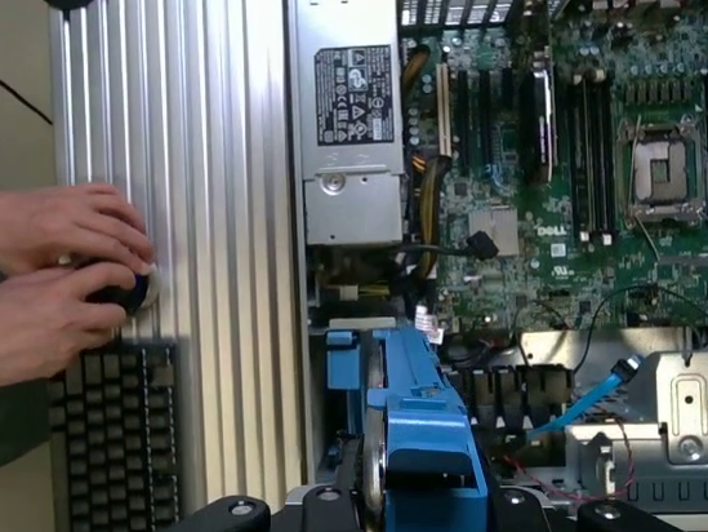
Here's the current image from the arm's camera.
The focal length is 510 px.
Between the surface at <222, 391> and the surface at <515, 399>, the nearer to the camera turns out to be the surface at <515, 399>.
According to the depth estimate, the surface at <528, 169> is seventeen inches from the camera.
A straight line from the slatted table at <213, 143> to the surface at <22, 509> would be twenty-five inches long.
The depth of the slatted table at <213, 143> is twenty inches.
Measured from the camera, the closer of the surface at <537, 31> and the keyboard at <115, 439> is the surface at <537, 31>.
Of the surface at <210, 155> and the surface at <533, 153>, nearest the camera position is the surface at <533, 153>.
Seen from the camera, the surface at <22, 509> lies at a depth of thirty inches.
